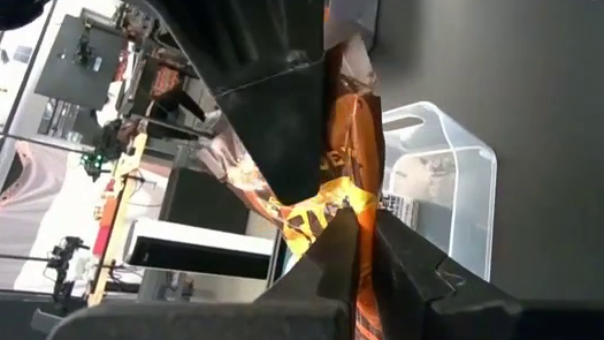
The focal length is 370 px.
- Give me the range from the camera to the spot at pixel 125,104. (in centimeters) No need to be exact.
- Close to 319 centimeters.
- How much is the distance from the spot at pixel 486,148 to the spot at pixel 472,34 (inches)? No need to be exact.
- 5 inches or so.
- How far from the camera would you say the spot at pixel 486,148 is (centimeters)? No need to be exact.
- About 29 centimeters from the camera.
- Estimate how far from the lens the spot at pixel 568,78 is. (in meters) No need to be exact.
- It's 0.26 meters away.
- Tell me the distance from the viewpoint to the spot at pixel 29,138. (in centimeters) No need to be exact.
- That's 395 centimeters.
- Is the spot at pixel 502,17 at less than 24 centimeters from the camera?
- No.
